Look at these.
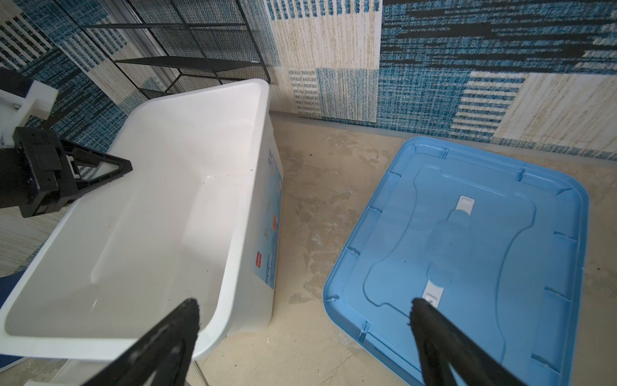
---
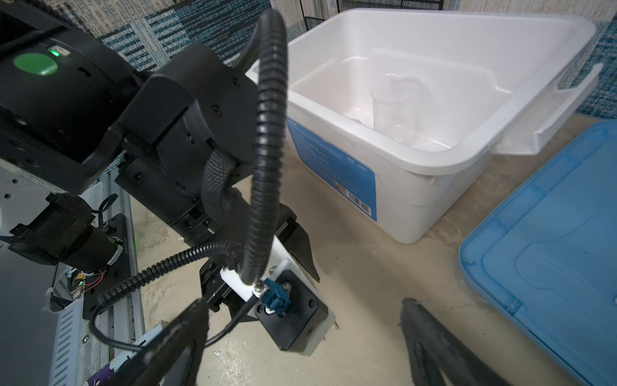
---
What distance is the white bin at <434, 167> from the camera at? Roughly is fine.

145 mm

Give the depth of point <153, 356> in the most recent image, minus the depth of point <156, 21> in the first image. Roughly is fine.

-466 mm

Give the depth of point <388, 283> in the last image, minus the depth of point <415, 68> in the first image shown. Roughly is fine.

-102 mm

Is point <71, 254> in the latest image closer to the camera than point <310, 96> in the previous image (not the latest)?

Yes

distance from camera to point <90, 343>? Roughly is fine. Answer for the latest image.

313 mm

